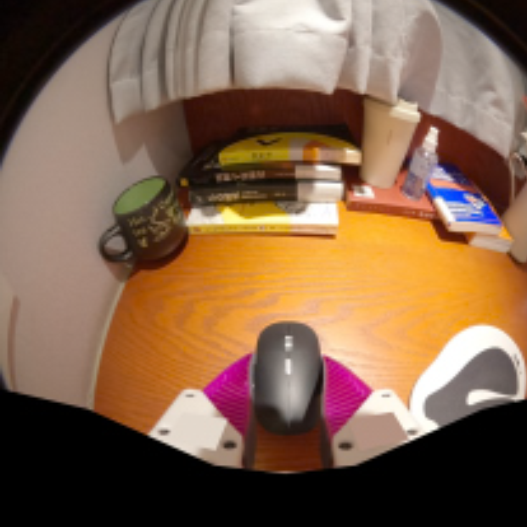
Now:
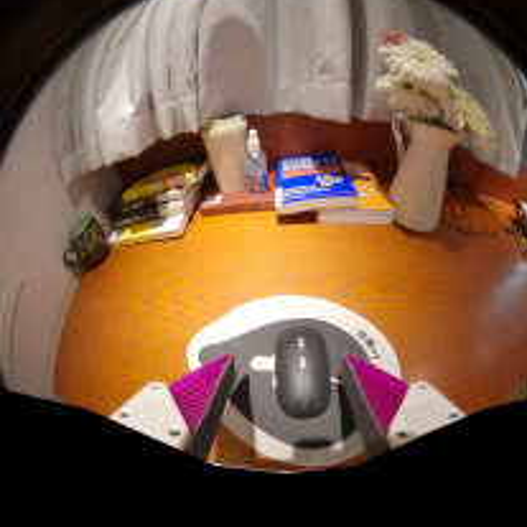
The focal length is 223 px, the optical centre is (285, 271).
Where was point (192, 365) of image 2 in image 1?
[414, 422]
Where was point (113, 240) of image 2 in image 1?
[196, 223]
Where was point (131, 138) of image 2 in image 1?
[328, 63]
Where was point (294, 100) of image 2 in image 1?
[443, 107]
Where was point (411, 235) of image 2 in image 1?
[517, 265]
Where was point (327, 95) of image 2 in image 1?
[497, 128]
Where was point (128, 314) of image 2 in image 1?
hidden
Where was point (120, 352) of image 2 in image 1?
hidden
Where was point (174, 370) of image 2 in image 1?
hidden
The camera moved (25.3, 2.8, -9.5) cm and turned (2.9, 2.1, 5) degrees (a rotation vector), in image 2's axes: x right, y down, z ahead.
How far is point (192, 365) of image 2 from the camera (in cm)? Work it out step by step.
In image 1: (414, 422)
Lens distortion: too large to triangulate
Depth ≈ 24.5 cm
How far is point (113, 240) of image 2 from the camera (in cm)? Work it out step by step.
In image 1: (196, 223)
Lens distortion: too large to triangulate
Depth ≈ 39.3 cm
